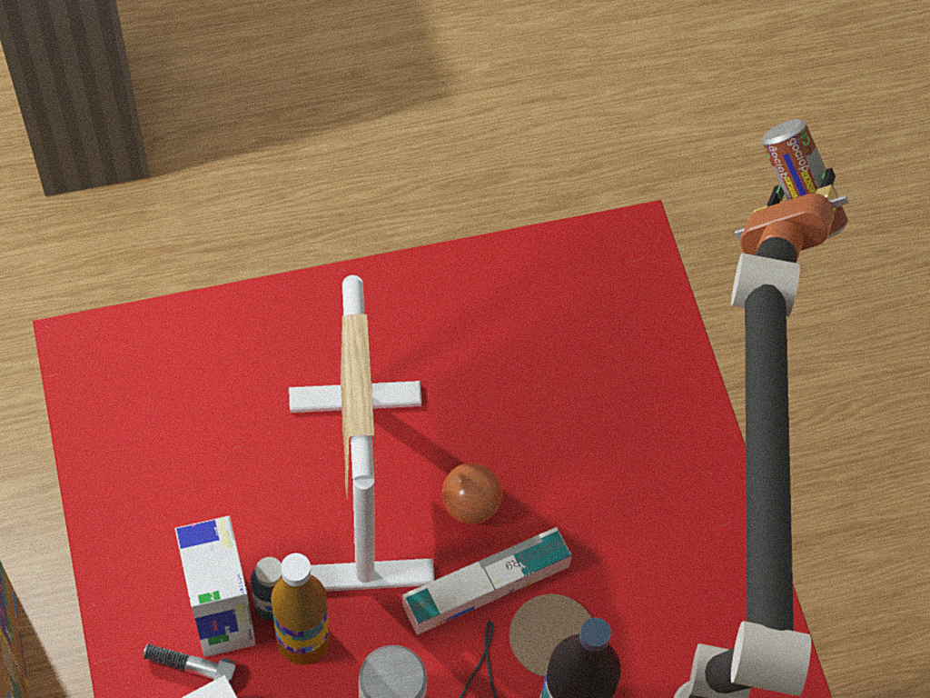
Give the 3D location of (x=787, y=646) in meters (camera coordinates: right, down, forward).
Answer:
(0.279, 0.257, 1.657)

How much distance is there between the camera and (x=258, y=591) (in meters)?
2.145

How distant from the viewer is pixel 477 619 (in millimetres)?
2223

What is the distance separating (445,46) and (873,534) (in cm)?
123.1

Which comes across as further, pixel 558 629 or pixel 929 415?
pixel 929 415

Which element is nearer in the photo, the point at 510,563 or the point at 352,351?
the point at 352,351

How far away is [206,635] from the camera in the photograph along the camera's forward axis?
2.128 meters

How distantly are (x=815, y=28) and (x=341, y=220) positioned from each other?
3.336ft

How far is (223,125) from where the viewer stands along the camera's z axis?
140.42 inches

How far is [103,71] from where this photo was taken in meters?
3.196

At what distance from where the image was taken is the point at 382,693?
81.27 inches

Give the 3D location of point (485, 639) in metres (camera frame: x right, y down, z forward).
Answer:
(0.024, 0.335, 2.209)

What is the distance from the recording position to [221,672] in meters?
2.149

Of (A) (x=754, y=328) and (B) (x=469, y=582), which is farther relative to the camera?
(B) (x=469, y=582)

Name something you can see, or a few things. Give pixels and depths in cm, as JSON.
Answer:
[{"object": "bottle", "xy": [584, 664], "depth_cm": 195.1}, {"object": "ball", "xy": [471, 493], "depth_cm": 222.2}]

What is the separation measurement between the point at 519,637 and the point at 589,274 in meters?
0.497

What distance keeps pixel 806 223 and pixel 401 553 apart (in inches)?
24.35

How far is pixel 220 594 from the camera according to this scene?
2.046 metres
